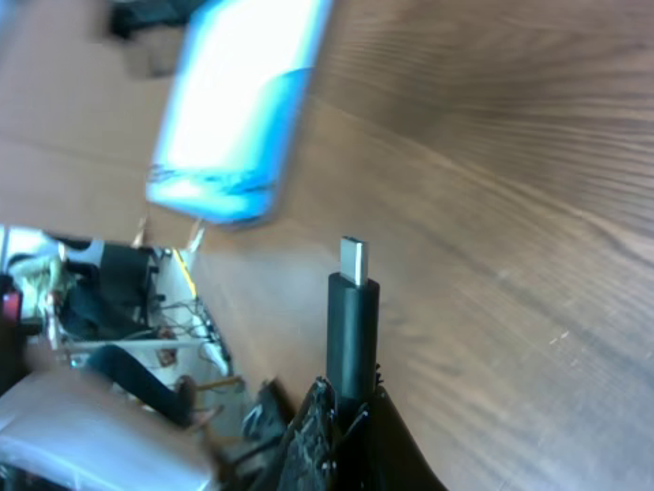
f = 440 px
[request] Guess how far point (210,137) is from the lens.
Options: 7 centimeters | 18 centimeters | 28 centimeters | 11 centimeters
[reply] 18 centimeters
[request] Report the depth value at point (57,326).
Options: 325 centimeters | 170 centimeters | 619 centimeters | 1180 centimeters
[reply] 325 centimeters
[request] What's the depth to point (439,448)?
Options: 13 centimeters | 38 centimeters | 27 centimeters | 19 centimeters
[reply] 38 centimeters
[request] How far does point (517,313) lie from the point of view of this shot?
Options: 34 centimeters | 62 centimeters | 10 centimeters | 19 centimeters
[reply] 34 centimeters
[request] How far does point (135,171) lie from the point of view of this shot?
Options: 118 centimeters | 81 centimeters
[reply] 81 centimeters
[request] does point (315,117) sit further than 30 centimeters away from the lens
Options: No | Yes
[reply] Yes
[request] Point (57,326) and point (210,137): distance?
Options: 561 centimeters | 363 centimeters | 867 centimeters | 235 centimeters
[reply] 363 centimeters
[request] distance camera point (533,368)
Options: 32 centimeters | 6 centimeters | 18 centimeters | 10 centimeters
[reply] 32 centimeters
